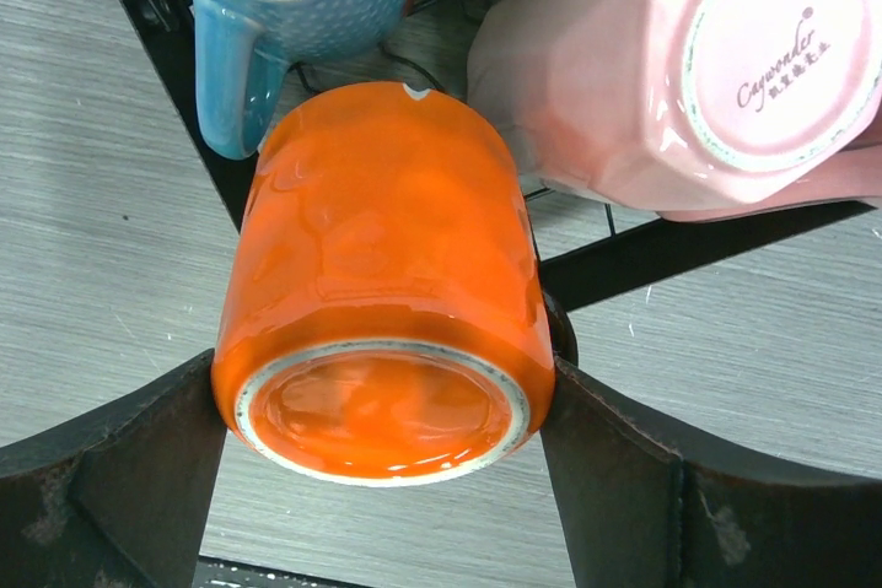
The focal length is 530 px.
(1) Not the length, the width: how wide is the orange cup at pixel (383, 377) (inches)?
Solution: Roughly 2.9 inches
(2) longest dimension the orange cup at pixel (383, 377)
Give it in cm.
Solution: Roughly 10.6 centimetres
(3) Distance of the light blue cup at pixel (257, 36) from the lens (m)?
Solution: Roughly 0.149 metres
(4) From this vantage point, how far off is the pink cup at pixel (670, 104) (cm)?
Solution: Roughly 11.5 centimetres
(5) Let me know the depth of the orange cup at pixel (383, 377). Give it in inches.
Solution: Roughly 4.6 inches
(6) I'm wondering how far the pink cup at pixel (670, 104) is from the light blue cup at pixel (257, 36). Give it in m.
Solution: Roughly 0.109 metres
